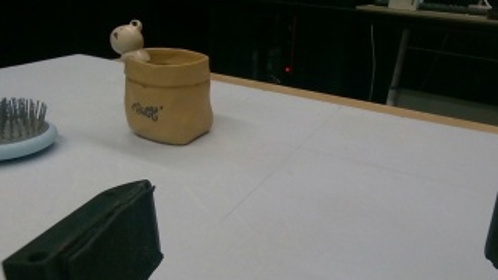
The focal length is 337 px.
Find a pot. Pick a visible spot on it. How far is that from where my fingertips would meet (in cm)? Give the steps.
Where the fingertips would meet: at (319, 201), depth ≈ 11.2 cm
Pot: at (169, 93), depth ≈ 30.0 cm
Forward = object depth - fingertip depth = 30.0 - 11.2 = 18.8 cm
Right of the fingertips ≈ -12.0 cm
Down from the fingertips ≈ -8.6 cm
Distance = √(forward² + right² + down²) = √(18.8² + (-12.0)² + (-8.6)²) = 23.9 cm
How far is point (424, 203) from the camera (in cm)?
26.6
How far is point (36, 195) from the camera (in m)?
0.246
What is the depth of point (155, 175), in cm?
27.9
